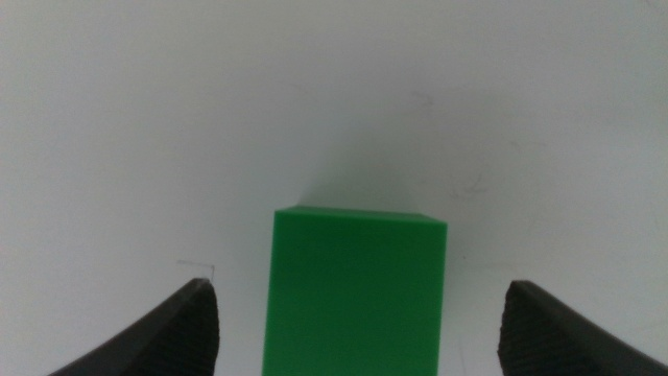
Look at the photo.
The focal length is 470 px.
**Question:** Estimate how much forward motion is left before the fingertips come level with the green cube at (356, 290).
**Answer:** 0.5 inches

